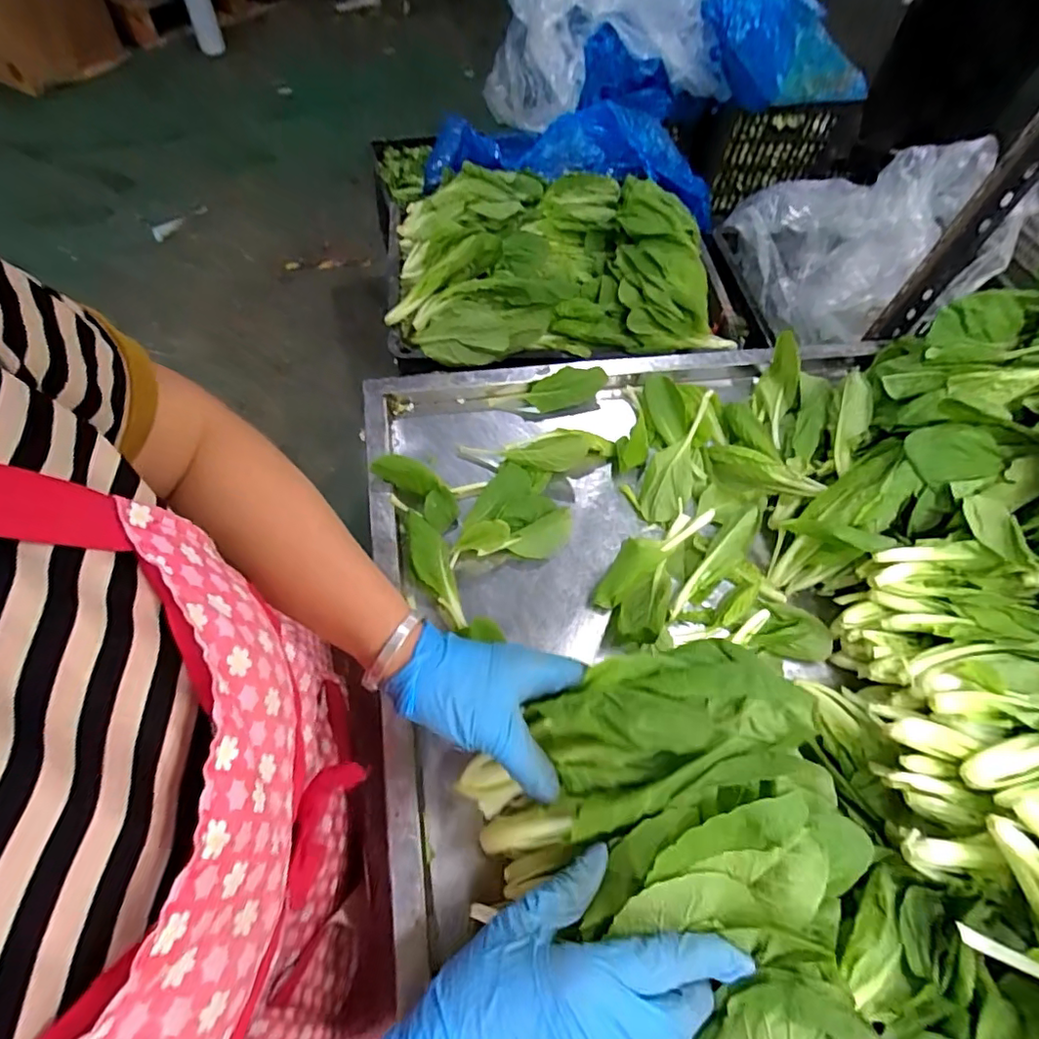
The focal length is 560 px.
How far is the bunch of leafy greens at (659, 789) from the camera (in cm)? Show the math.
Edge pixels: (478, 839), (871, 839)
Physical span ≈ 21.6 cm
Apparent span = 871 − 478 = 393 px
Depth = focal length × physical span ÷ apparent span = 560 × 21.6 ÷ 393 = 30.8 cm
